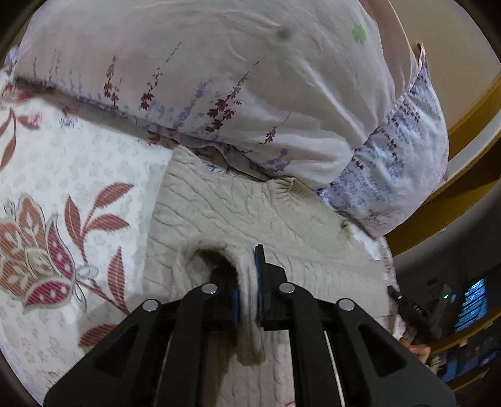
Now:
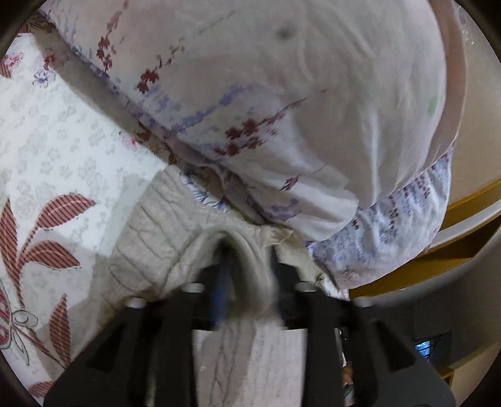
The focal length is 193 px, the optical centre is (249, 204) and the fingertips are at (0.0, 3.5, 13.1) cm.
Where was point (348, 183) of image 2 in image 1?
[320, 123]
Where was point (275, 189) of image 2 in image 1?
[262, 144]
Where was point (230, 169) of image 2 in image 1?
[225, 142]
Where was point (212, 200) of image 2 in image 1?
[220, 169]
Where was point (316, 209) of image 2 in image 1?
[305, 153]
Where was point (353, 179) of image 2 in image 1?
[323, 119]
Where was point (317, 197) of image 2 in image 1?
[299, 141]
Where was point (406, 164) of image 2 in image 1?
[369, 93]
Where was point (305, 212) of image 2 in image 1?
[297, 158]
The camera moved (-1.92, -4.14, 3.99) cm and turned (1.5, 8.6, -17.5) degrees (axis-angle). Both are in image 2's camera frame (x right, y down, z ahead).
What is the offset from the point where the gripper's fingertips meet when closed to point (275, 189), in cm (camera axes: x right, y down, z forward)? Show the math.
Match in image 1: (262, 144)
Lens distortion: small
With the camera's turn undone = (262, 144) rotated by (-1.5, -8.6, 17.5) degrees = (250, 152)
Shift in y = 152 − 189 = -37 px
Pixels from centre = 152 − 204 = -52 px
Depth = (focal length × move down − pixels from centre × move ahead) ÷ shift = (193 × (-4.14) − (-52) × 3.99) ÷ (-37) = (-799.02 − (-207.48)) ÷ (-37) = -591.54 ÷ (-37) = 16.0 cm
Right of the camera = (x − centre x) × depth ÷ focal length = (275 − 249) × 16.0 ÷ 193 = 2.2 cm
Down from the camera = (y − centre y) × depth ÷ focal length = (189 − 204) × 16.0 ÷ 193 = -1.2 cm
Offset = (right, down, depth) − fingertips = (2.2, -1.2, 16.0) − (0.0, 3.5, 13.1) = (2.2, -4.7, 2.9) cm
Would the fingertips close on that exact spot? no
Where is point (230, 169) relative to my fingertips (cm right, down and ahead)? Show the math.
Match in image 1: (225, 142)
Lens distortion: too large to triangulate
Depth ≈ 14.3 cm
Right of the camera = (x − centre x) × depth ÷ focal length = (230 − 249) × 14.3 ÷ 193 = -1.4 cm
Down from the camera = (y − centre y) × depth ÷ focal length = (169 − 204) × 14.3 ÷ 193 = -2.6 cm
Offset = (right, down, depth) − fingertips = (-1.4, -2.6, 14.3) − (0.0, 3.5, 13.1) = (-1.4, -6.1, 1.2) cm
Would the fingertips close on that exact spot? no
